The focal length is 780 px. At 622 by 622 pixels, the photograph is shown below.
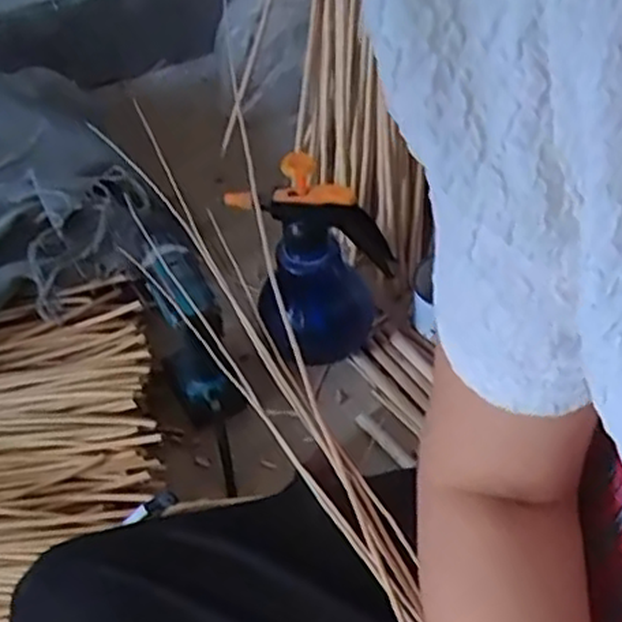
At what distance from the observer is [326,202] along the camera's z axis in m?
0.852

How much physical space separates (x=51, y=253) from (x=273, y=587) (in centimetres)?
59.0

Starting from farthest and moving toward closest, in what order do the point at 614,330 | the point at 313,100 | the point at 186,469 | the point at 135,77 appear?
the point at 135,77 → the point at 313,100 → the point at 186,469 → the point at 614,330

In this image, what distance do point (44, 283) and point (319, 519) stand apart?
54.6 cm

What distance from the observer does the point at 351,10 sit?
105.8 cm

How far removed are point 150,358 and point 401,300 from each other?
0.344 metres

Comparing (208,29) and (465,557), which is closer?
(465,557)

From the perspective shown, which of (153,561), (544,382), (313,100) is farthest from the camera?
(313,100)

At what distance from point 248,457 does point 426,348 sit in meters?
0.277

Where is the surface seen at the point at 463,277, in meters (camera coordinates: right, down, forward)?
(0.060, -0.013, 0.306)

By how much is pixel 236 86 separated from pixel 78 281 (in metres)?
0.464

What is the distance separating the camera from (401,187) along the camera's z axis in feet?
3.565

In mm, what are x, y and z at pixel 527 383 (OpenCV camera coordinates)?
(88, 30, 313)

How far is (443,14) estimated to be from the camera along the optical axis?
0.745 feet

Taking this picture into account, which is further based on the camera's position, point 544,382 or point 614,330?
point 544,382

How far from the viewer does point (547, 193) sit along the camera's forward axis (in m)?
0.237

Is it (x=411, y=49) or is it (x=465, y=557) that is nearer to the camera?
(x=411, y=49)

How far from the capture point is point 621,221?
0.224 m

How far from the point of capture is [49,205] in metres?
0.958

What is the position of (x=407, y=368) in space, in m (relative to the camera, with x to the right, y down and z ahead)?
(0.124, 0.075, 0.997)

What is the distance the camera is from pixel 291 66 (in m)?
1.268

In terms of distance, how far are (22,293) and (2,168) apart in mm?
210

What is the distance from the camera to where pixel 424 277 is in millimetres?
1015
